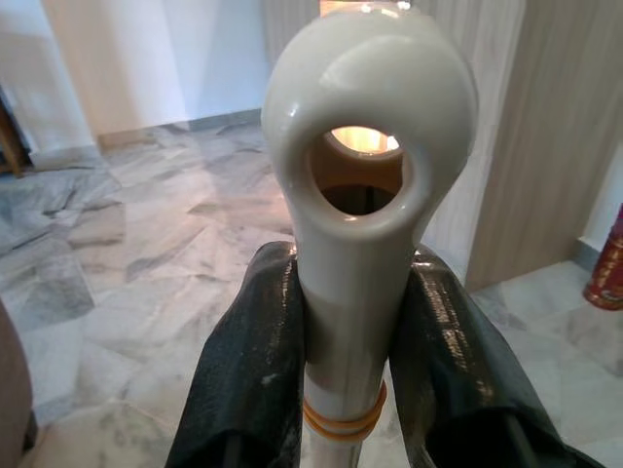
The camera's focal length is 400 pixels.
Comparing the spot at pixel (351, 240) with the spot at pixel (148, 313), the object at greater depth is the spot at pixel (148, 313).
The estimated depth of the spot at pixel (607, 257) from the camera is 102.8 cm.
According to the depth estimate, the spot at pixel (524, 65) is 82.1 cm from the camera.
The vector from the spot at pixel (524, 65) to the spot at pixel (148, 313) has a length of 113.7 cm.
